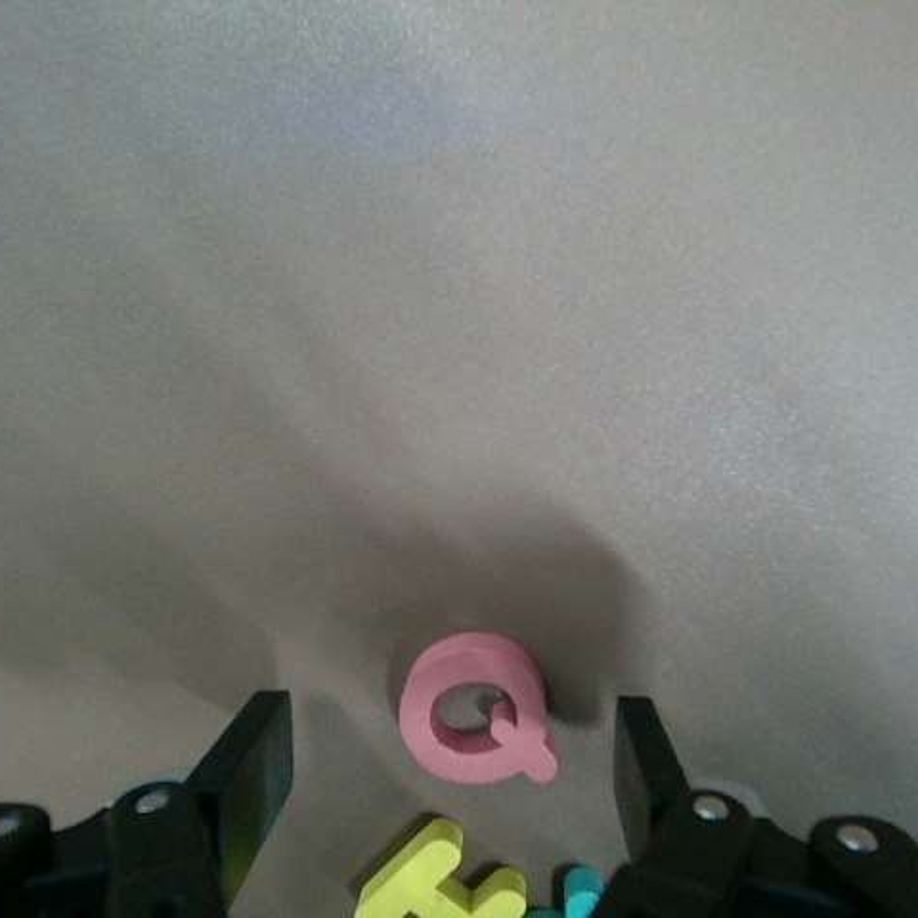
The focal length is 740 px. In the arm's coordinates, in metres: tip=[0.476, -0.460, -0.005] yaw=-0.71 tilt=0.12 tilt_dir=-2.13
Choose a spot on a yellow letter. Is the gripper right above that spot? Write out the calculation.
Yellow letter: at (438, 882)
Where the gripper would land: (452, 747)
Gap right in the image ≈ -0.005 m
Gap up in the image ≈ -0.033 m
Image right, in the arm's axes = (cos(yaw), sin(yaw)) = (cos(-0.71), sin(-0.71)) = (0.758, -0.652)
Image up, in the arm's axes = (-sin(yaw), cos(yaw)) = (0.652, 0.758)
Move = gap right · image right + gap up · image up = -0.005 · (0.758, -0.652) + (-0.033) · (0.652, 0.758) = (-0.025, -0.022) m
Goal = tip + move = (0.476, -0.460) + (-0.025, -0.022) = (0.451, -0.482) m
Distance to move = √((-0.025)² + (-0.022)²) = 0.033 m
Lined up (within 0.02 m)? 0.033 ≥ 0.02, so no
